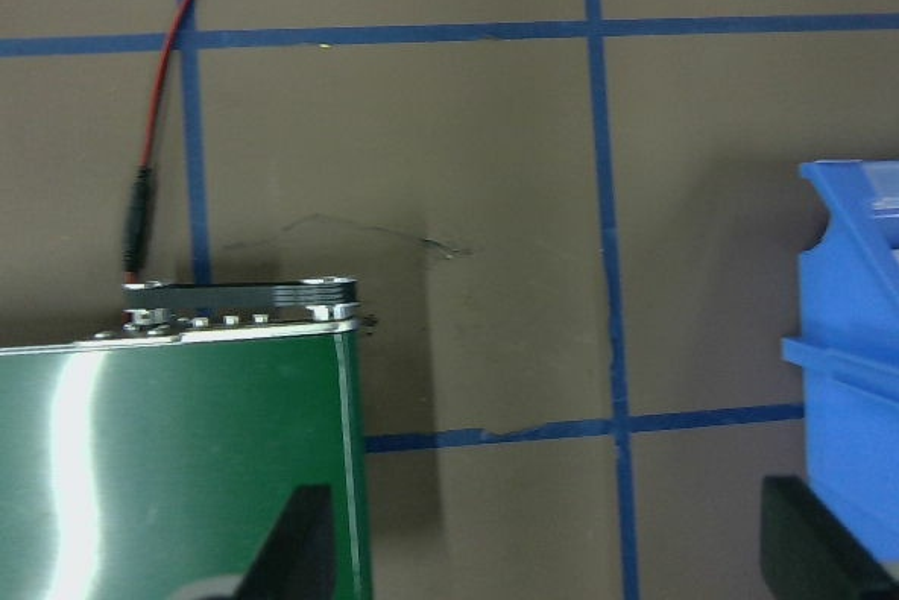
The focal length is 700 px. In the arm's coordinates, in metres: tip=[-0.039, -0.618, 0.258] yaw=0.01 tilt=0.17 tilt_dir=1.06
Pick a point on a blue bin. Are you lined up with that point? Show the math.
Blue bin: pixel (875, 353)
Going straight down, the gripper lands at: (476, 357)
Error right in the picture ≈ 0.197 m
Error up in the picture ≈ 0.006 m
Picture right, in the arm's axes = (cos(yaw), sin(yaw)) = (cos(0.01), sin(0.01)) = (1.000, 0.010)
Picture up, in the arm's axes = (-sin(yaw), cos(yaw)) = (-0.010, 1.000)
Move = error right × picture right + error up × picture up = 0.197 × (1.000, 0.010) + 0.006 × (-0.010, 1.000) = (0.197, 0.008) m
Goal = tip + move = (-0.039, -0.618) + (0.197, 0.008) = (0.158, -0.610) m
Length of the move = √(0.197² + 0.008²) = 0.197 m
Lined up (within 0.02 m)? 0.197 ≥ 0.02, so no
